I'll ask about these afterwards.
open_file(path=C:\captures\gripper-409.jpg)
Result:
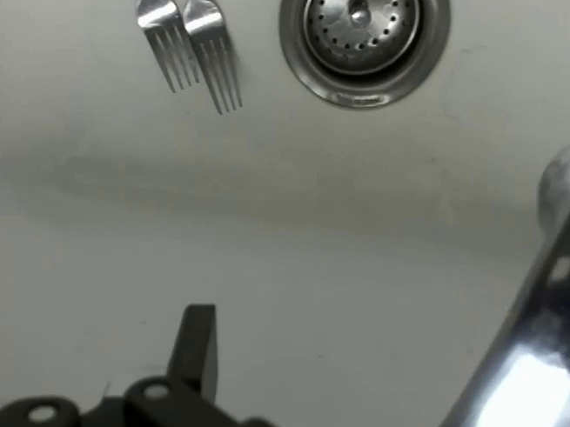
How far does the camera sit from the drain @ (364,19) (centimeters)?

46.2

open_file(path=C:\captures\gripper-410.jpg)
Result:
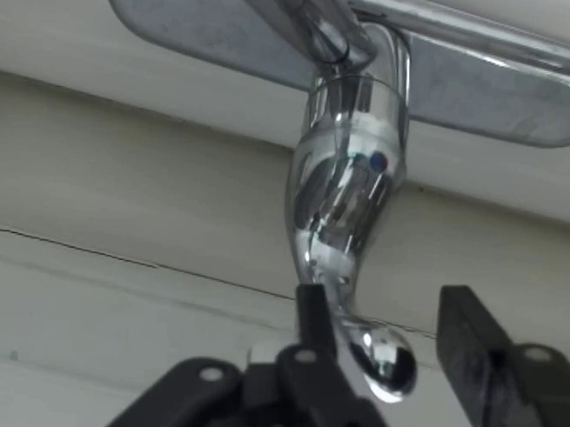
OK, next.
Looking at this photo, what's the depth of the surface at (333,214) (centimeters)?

24.3

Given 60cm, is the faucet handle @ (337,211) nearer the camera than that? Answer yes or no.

Yes.

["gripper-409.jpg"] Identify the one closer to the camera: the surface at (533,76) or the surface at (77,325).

surface at (77,325)

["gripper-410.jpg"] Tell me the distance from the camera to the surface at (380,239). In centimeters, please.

38.7

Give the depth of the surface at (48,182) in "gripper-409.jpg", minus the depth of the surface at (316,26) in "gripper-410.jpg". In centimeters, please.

23.3

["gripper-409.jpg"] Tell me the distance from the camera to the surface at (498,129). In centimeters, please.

47.0

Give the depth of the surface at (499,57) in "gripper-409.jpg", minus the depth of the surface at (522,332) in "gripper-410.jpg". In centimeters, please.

7.9

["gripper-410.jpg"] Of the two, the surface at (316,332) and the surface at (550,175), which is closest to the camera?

surface at (316,332)

